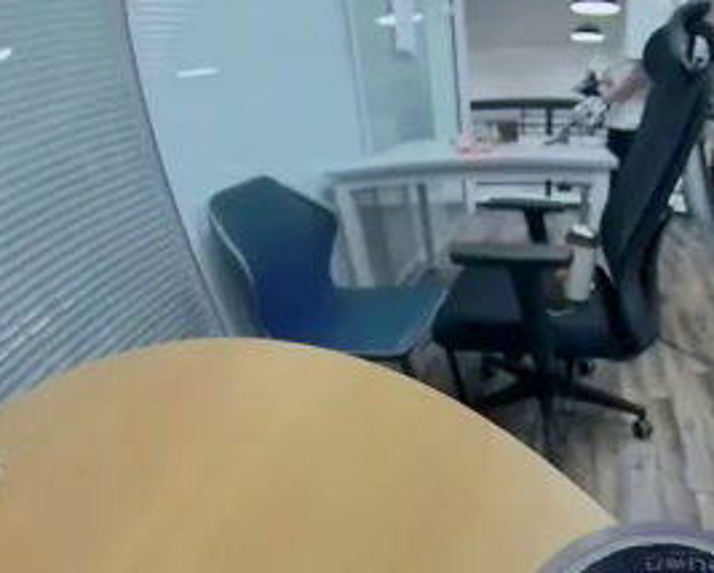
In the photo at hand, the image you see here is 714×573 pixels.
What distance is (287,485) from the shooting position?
20.8 cm

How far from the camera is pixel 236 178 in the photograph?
3.967ft

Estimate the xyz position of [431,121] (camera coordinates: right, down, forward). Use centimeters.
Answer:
(43.9, -109.8, 276.9)

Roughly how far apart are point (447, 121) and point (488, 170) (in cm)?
196.1

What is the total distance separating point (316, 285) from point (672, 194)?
967 mm

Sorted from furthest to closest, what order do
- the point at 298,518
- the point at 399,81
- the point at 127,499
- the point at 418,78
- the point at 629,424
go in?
the point at 418,78 → the point at 399,81 → the point at 629,424 → the point at 127,499 → the point at 298,518

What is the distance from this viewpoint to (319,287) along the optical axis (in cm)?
130.8

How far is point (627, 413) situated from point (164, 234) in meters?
1.412

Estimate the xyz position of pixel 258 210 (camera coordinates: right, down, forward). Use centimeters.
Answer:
(-26.2, -20.5, 117.4)

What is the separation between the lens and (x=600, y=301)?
3.003 ft

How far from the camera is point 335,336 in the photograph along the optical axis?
1109mm

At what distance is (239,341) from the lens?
1.312ft

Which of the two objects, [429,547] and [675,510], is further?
[675,510]

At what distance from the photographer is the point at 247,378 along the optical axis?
0.330 metres

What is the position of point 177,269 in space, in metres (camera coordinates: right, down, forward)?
(-0.423, -0.056, 1.023)

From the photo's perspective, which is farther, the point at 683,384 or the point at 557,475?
the point at 683,384

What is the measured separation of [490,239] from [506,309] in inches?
80.67

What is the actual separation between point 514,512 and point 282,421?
0.165 m

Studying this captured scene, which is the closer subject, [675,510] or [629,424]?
[675,510]

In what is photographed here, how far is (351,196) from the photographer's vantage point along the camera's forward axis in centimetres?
163.7

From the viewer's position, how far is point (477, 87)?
3.813 meters

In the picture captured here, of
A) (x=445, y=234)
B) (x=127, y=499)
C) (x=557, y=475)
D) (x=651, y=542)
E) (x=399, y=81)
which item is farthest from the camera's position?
(x=445, y=234)

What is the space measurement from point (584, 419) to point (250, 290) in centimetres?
105.9
